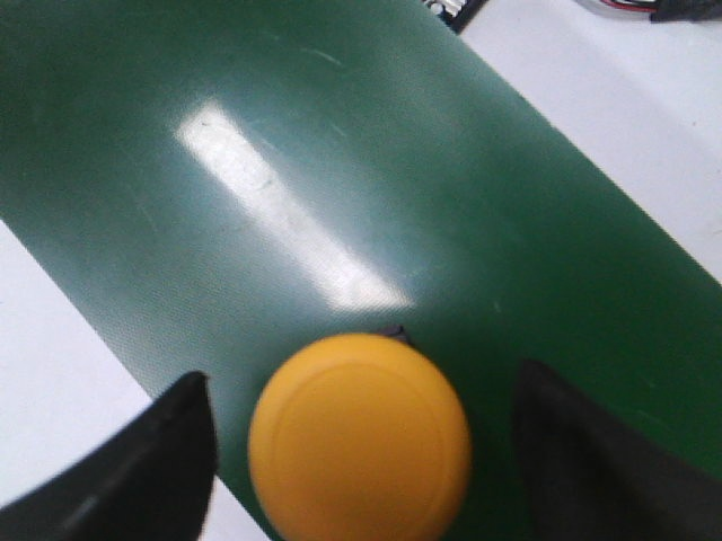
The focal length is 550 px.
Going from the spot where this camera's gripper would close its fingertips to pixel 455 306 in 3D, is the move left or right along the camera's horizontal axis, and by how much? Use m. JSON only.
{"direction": "right", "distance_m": 0.027}

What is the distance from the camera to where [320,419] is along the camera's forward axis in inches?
4.17

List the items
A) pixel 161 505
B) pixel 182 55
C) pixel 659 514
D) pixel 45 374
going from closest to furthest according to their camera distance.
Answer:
pixel 659 514
pixel 161 505
pixel 182 55
pixel 45 374

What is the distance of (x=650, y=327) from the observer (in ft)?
0.547

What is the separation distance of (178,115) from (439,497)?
0.141 m

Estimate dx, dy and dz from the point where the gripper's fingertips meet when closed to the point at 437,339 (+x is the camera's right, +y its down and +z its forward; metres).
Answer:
(0.021, -0.007, 0.053)

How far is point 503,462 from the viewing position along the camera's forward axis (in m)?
0.164

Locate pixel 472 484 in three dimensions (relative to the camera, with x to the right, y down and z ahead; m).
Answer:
(0.034, 0.066, 0.164)

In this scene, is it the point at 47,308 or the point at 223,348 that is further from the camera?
the point at 47,308

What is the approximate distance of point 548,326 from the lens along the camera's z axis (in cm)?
16.8

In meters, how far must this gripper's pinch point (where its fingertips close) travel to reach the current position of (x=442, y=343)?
0.058

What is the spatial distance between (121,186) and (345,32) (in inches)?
3.49

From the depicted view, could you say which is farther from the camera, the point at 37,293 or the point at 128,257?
the point at 37,293

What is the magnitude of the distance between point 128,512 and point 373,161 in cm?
12.2

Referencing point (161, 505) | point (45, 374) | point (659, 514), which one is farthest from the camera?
point (45, 374)

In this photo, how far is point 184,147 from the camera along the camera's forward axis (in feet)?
0.594

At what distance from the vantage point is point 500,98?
0.178m

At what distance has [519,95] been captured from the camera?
6.99 inches

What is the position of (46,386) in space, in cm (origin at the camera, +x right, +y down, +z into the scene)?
(-13.6, 5.6, 24.5)

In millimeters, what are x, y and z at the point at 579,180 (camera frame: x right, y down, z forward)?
(69, -24, 173)

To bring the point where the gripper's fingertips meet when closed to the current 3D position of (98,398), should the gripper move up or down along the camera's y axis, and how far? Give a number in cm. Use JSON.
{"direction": "down", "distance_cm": 2.9}

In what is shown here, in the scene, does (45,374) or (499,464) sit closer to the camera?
(499,464)

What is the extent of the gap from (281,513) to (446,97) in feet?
0.429

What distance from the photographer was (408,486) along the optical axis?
103 millimetres

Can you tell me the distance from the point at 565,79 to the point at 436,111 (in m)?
0.105

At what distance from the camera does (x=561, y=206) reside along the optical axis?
0.566 ft

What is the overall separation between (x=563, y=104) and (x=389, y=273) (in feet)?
0.441
